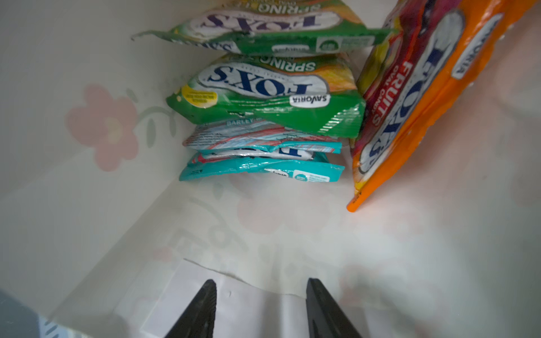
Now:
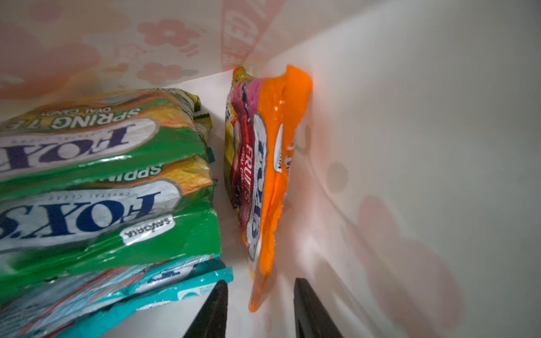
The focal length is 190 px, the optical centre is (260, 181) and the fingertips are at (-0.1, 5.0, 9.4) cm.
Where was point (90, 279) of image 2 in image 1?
[250, 131]
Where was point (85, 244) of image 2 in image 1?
[264, 99]
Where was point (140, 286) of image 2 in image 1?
[274, 152]
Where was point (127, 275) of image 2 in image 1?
[273, 137]
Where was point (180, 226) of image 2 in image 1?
[331, 106]
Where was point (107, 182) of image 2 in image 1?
[274, 67]
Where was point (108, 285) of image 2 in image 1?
[261, 139]
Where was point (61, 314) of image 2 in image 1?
[231, 145]
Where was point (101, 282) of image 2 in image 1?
[257, 135]
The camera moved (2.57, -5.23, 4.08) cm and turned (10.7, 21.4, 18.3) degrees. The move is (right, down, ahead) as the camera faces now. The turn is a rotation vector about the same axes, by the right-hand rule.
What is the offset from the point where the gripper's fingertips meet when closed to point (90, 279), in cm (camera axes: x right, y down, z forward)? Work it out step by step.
Same point in image 1: (250, 131)
Lens distortion: small, but non-square pixels can throw off triangulation
Estimated depth ≈ 11.3 cm
Right of the camera ≈ -10.2 cm
Down from the camera ≈ 5.4 cm
Offset = (right, down, depth) - fingertips = (-10.2, 5.4, 11.3) - (-0.1, 5.0, 9.4) = (-10.1, 0.4, 1.9) cm
Between the fingers? no
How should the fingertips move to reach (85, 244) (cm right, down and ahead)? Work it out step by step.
Same point in image 1: (264, 99)
Lens distortion: small, but non-square pixels can throw off triangulation
Estimated depth ≈ 10.4 cm
Right of the camera ≈ -9.6 cm
Down from the camera ≈ 3.1 cm
Offset = (right, down, depth) - fingertips = (-9.6, 3.1, 10.4) - (-0.1, 5.0, 9.4) = (-9.5, -1.9, 1.0) cm
Between the fingers? no
